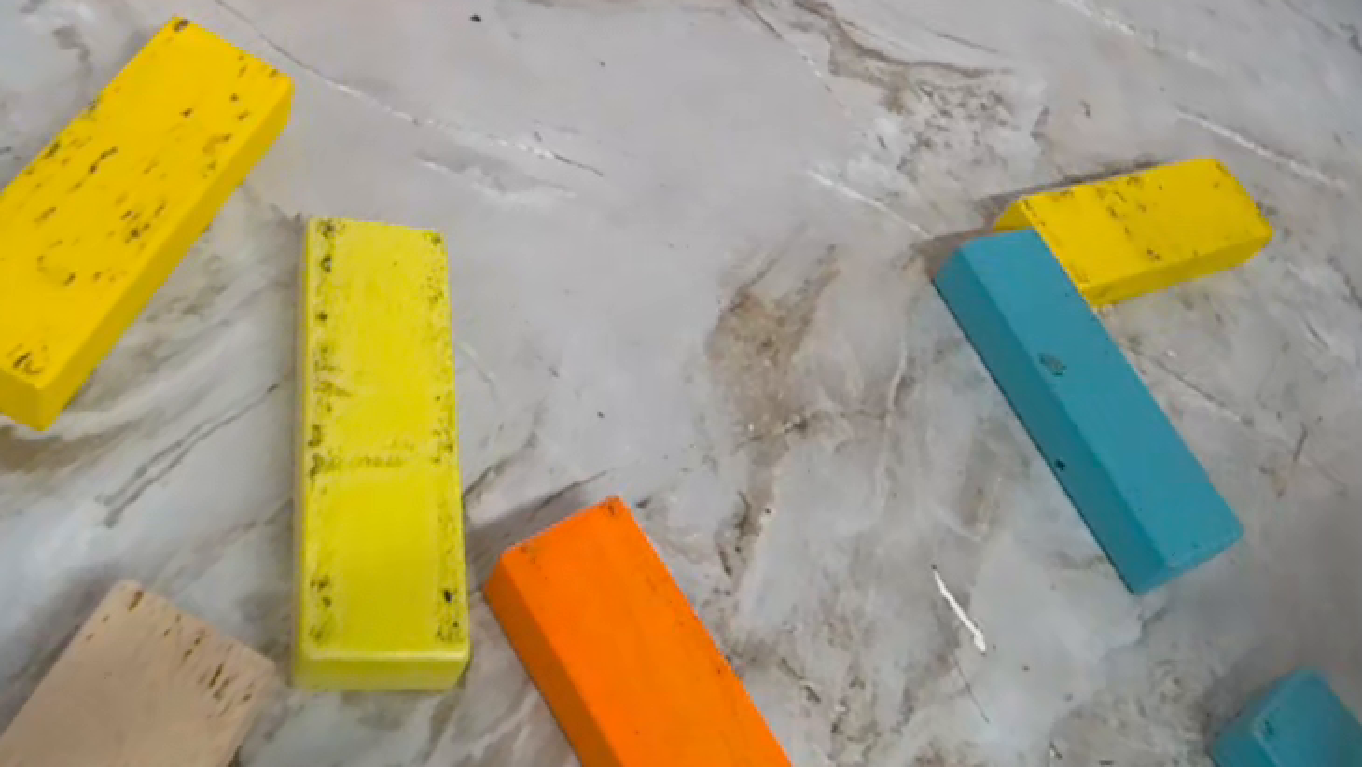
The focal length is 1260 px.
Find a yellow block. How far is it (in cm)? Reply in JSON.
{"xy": [51, 271], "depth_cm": 22.9}
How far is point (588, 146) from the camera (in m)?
0.314
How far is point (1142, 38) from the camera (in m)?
0.438
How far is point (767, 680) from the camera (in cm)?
25.1
